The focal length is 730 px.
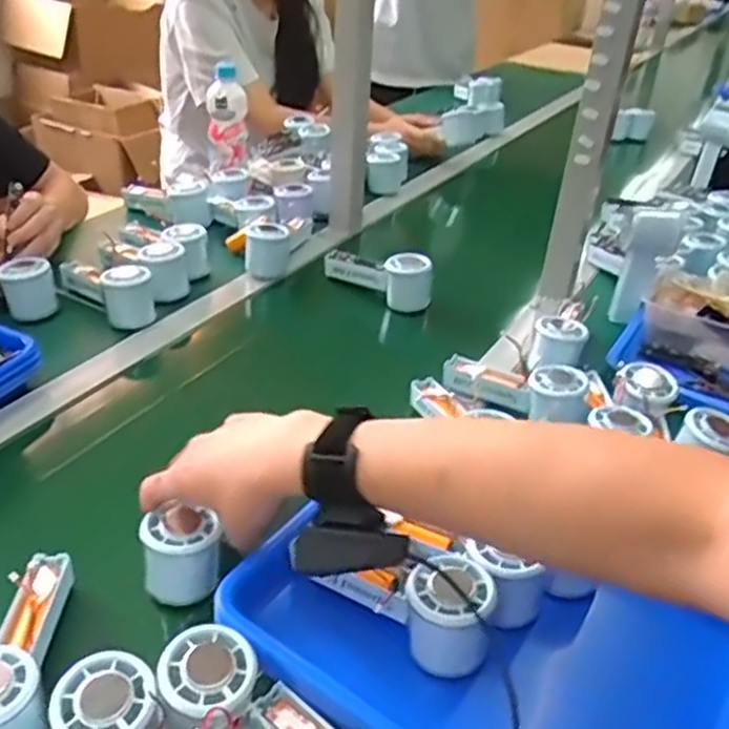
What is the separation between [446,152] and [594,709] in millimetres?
1158

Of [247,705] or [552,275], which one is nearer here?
[247,705]

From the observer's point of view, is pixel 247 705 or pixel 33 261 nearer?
pixel 247 705

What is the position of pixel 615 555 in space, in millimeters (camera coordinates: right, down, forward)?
(121, 92, 354)

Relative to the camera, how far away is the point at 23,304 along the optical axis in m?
0.86

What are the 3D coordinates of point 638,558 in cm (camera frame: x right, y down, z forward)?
(12.9, 9.1, 34.6)

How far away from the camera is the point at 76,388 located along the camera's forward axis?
802 millimetres

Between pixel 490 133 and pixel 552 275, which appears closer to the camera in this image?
pixel 552 275

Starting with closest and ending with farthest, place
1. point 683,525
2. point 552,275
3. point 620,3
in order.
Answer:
point 683,525 < point 620,3 < point 552,275

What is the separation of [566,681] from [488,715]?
0.256 feet

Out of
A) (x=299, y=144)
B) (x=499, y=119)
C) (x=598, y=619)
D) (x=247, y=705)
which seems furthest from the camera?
(x=499, y=119)

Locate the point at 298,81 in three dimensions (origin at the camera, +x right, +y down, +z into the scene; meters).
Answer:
(-0.150, -0.649, 1.683)

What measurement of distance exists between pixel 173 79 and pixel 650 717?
1507 mm

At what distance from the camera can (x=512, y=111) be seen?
2.43 metres

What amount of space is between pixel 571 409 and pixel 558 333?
0.13 metres

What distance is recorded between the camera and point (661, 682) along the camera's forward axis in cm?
49.2

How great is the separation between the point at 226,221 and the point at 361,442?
2.547ft

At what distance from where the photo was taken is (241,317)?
3.403 ft

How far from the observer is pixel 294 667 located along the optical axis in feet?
1.53

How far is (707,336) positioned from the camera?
0.85 m

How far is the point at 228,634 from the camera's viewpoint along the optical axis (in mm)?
460

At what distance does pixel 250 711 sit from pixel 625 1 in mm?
771

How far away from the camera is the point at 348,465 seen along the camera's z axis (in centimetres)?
42.0
